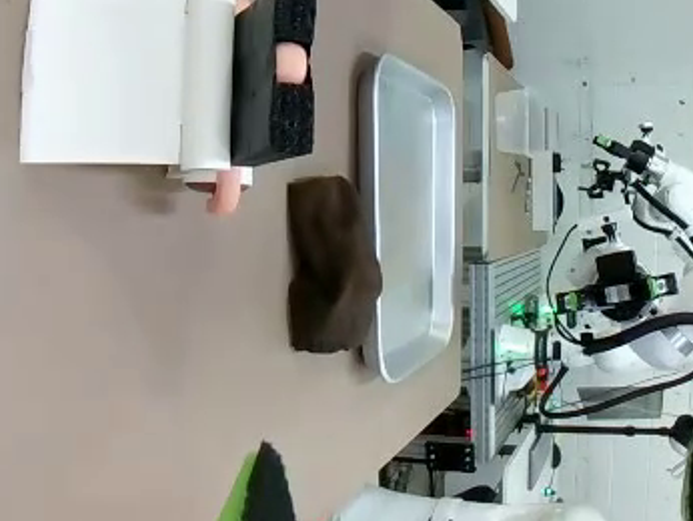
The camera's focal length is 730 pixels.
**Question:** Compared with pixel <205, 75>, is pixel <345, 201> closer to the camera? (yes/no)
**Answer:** no

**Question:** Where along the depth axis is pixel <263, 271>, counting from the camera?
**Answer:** Pixel <263, 271> sits about 589 millimetres away.

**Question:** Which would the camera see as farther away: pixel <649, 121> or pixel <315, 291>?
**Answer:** Farther: pixel <649, 121>

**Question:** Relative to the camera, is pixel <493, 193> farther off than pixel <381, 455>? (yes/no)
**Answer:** yes

